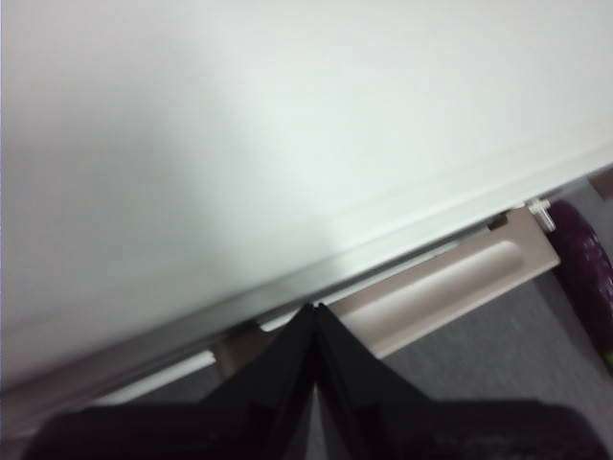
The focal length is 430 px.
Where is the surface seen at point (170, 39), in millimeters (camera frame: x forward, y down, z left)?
(142, -62, 47)

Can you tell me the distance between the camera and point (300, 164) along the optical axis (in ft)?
0.472

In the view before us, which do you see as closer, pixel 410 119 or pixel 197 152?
pixel 197 152

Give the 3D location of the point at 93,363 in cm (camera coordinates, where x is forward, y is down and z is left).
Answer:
(11.3, 3.4, 5.7)

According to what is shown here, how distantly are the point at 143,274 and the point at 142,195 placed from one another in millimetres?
23

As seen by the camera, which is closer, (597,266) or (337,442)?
(337,442)

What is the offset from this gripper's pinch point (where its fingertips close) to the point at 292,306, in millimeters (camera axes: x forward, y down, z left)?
(14, -6, 8)

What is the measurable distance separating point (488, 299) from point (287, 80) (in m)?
0.103

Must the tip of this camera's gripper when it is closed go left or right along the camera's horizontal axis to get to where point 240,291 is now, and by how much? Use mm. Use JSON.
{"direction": "left", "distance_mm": 22}

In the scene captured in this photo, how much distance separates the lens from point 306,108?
150mm

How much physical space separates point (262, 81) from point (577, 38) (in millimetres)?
152

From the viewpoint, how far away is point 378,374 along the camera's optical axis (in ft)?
0.289

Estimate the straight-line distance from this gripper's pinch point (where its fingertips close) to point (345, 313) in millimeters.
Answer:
17

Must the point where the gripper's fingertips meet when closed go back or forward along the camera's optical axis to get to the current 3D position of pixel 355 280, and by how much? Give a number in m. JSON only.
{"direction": "forward", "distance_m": 0.020}

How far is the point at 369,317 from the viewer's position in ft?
0.452

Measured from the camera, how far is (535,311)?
1.277 ft

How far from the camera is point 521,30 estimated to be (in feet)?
0.625

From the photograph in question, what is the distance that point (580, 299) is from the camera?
1.257 feet

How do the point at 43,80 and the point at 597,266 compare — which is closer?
the point at 43,80

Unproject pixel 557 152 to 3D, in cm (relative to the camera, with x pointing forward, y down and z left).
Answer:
(17.5, -3.1, -9.8)

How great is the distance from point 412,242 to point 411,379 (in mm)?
225

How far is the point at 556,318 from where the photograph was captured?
0.392 metres

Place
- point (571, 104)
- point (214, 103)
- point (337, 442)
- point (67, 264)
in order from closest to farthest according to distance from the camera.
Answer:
point (337, 442) → point (67, 264) → point (214, 103) → point (571, 104)

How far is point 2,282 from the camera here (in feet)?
0.369

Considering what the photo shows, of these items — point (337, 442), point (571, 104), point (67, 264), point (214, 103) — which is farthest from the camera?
point (571, 104)

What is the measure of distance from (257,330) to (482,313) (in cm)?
29.3

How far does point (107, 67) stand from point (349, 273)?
9.8 centimetres
